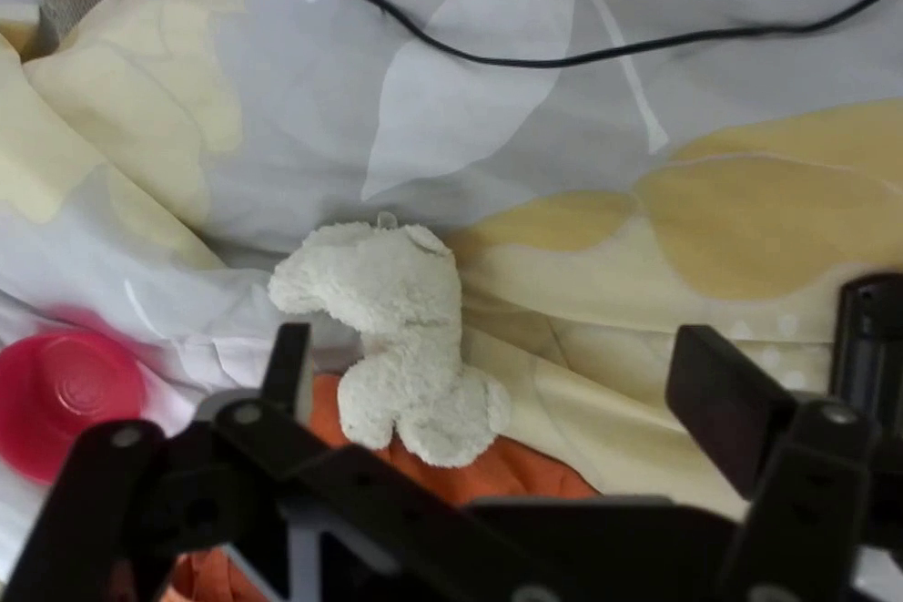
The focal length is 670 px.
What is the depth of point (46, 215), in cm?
44.8
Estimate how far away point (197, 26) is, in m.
0.444
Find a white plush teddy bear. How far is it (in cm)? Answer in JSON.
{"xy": [368, 272], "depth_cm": 39.8}
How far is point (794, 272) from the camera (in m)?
0.419
